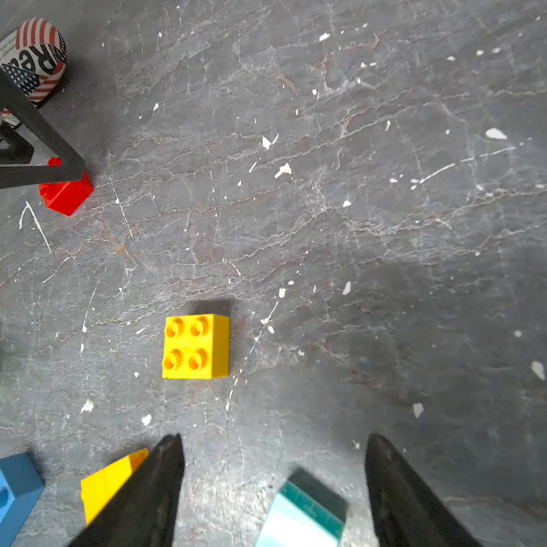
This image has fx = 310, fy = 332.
> Keeping the light-blue plastic brick located at (301,514) visible while masking the yellow square brick located at (196,347), from which side of the image should a card slide in: left or right?
left
> If the arm swaps the places of the yellow square brick located at (196,347) and the light-blue plastic brick located at (301,514), which way does the yellow square brick located at (196,347) travel in the image, left or right?
right
> Which of the yellow square brick located at (196,347) or the light-blue plastic brick located at (301,514) leaves more empty space between itself and the top of the image?
the light-blue plastic brick
